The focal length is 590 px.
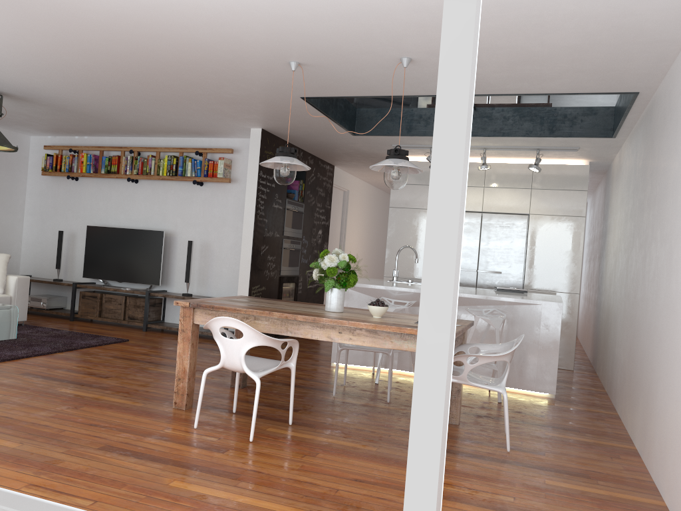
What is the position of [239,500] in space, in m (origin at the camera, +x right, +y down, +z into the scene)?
(-0.45, 1.09, 2.63)

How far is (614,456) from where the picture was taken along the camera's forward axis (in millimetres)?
3726

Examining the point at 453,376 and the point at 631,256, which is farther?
the point at 631,256

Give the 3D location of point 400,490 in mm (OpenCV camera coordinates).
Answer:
(296, 1153, 2900)

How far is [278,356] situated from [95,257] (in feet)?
10.5

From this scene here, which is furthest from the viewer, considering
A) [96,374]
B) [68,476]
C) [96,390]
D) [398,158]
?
[96,374]

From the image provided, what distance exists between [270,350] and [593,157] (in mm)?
4338

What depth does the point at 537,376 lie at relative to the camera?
5288 millimetres

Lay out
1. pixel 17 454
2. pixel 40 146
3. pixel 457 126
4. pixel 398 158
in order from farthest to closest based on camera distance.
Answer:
1. pixel 40 146
2. pixel 398 158
3. pixel 17 454
4. pixel 457 126

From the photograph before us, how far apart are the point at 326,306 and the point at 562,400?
256 cm

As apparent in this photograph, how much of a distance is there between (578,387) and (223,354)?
3973mm

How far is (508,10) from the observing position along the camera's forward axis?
3165 millimetres

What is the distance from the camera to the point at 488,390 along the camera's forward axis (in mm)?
5429

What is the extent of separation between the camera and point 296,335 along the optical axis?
12.3 feet

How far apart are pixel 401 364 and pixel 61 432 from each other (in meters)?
3.29

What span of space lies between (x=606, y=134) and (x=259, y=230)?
12.5 feet

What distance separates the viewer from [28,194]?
851cm

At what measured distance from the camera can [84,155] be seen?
7.96 metres

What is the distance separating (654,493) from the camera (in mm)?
3134

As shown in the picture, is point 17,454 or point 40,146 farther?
point 40,146

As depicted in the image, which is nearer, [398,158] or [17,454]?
[17,454]

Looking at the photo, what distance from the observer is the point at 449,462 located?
11.1ft

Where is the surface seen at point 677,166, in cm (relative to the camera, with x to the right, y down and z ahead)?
(192, -51, 336)
